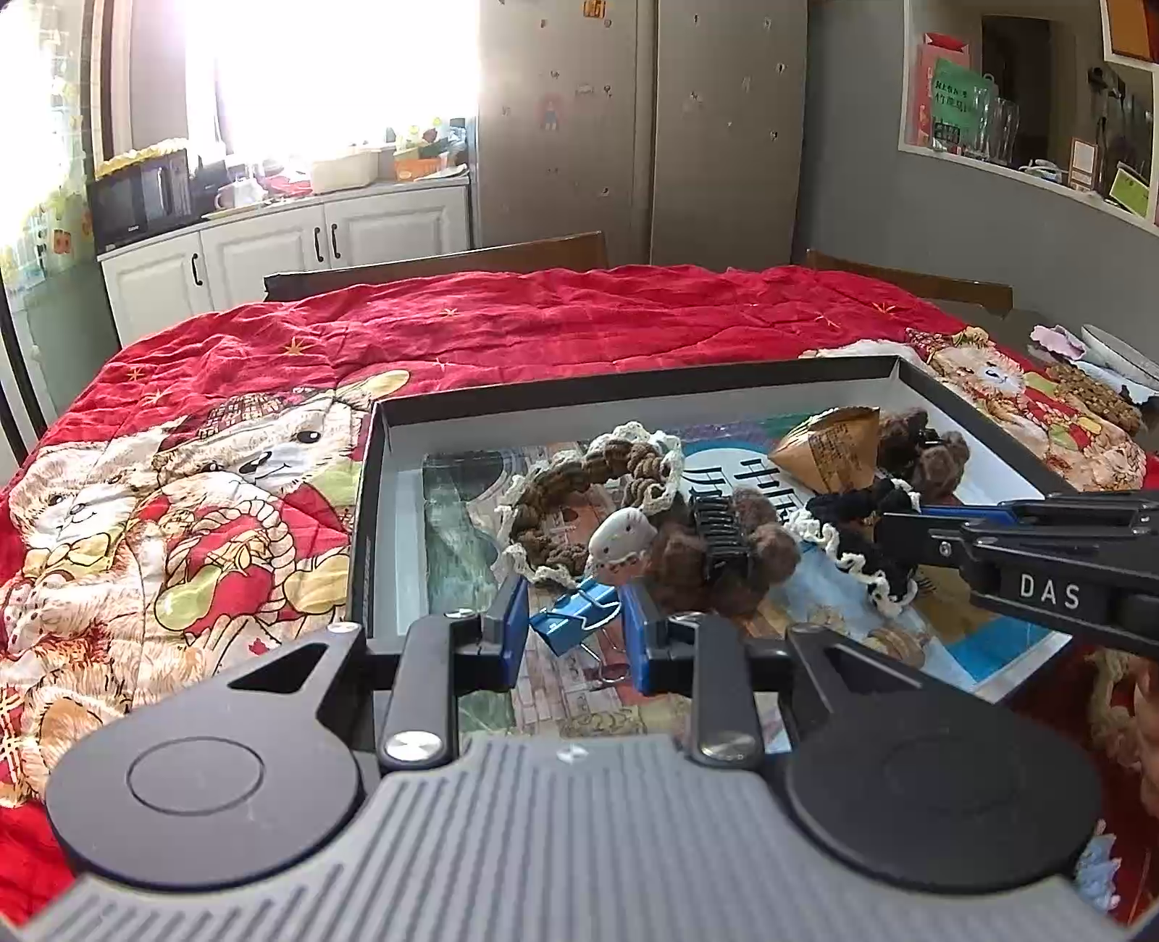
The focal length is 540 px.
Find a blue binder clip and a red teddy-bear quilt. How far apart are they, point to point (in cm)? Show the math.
Blue binder clip: at (576, 620), depth ≈ 13.6 cm
Red teddy-bear quilt: at (218, 450), depth ≈ 27.5 cm
Difference in the image plane ≈ 22.1 cm
Depth difference = 27.5 − 13.6 = 13.9 cm
Total distance = √(difference in the image plane² + depth difference²) = √(22.1² + 13.9²) = 26.1 cm
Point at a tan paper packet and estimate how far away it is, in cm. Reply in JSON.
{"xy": [826, 450], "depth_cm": 22.7}
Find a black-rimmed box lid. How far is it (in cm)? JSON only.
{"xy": [638, 392], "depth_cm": 27.3}
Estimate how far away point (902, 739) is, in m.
0.054
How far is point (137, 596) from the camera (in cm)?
17.9
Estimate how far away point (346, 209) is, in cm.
144.4
